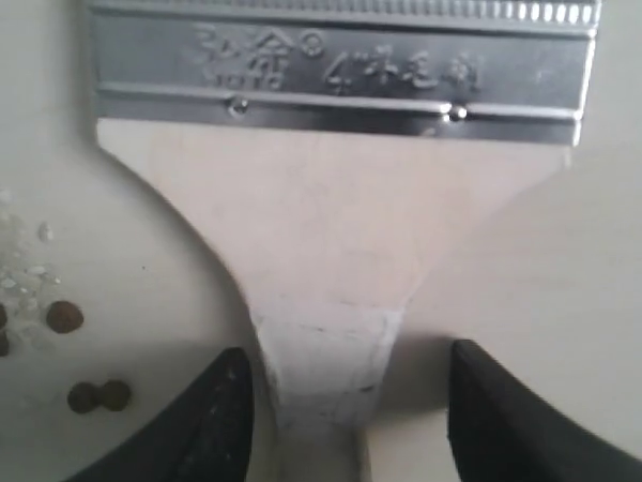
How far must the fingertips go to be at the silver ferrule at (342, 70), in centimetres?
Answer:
7 centimetres in a straight line.
